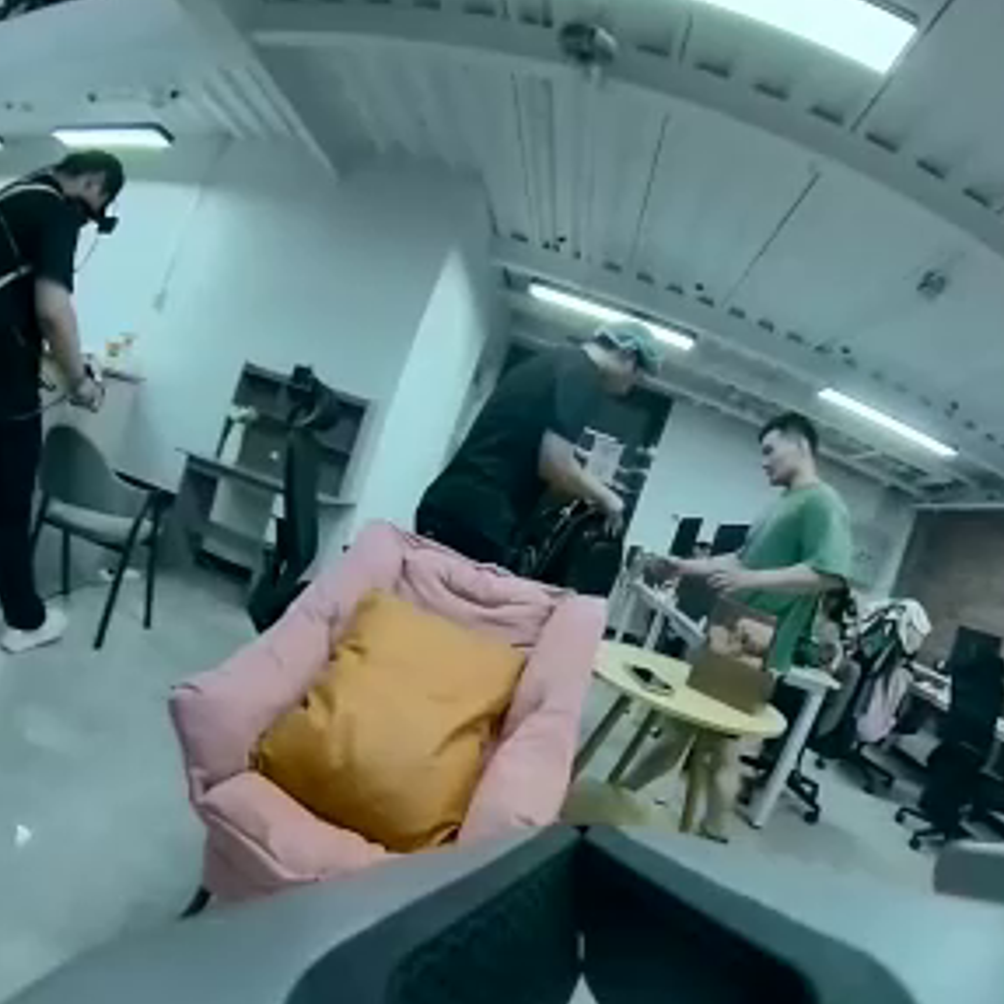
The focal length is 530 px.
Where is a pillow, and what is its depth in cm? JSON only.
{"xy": [386, 743], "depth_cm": 81.8}
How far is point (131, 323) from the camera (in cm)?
276.2
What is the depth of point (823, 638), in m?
2.140
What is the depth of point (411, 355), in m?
2.874
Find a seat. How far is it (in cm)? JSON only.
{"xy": [82, 495], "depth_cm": 150.6}
